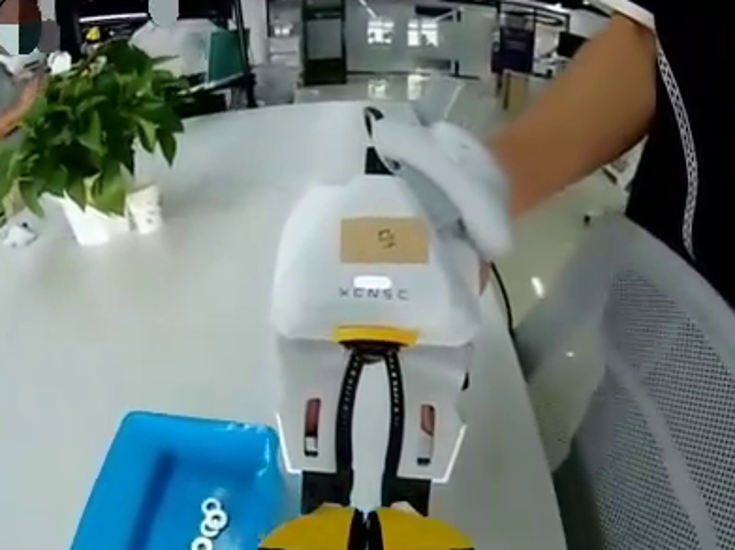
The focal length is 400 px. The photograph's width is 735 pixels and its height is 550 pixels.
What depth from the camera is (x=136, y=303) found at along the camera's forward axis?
433mm

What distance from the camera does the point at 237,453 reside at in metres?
0.243

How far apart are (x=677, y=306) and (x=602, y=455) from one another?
0.433ft

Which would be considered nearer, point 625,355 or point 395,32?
point 625,355

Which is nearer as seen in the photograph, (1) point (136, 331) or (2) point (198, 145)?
(1) point (136, 331)

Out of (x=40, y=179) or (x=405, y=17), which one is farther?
(x=405, y=17)

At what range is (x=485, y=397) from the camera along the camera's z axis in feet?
1.039

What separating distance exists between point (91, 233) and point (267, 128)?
0.762m

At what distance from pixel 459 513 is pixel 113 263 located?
57.0 cm

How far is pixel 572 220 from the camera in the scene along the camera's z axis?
7.663ft

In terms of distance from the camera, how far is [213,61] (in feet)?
4.603

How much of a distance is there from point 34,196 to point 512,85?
199.17 inches

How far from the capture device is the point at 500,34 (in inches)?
192.95

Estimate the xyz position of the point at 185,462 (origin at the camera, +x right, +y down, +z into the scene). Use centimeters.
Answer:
(-14.1, 14.0, 25.5)

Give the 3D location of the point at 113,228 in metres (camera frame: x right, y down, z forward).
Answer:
(-0.439, -0.097, 0.590)

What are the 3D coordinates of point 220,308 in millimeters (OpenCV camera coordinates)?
(-164, 35, 422)

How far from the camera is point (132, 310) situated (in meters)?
0.423

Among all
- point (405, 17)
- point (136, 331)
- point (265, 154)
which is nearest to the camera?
point (136, 331)

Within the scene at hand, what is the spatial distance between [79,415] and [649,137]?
0.593 metres

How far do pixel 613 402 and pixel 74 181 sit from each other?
688 millimetres

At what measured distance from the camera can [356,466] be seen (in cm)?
26.4

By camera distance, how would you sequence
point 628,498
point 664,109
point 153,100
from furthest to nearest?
point 153,100 → point 664,109 → point 628,498

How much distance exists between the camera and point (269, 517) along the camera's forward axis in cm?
21.7
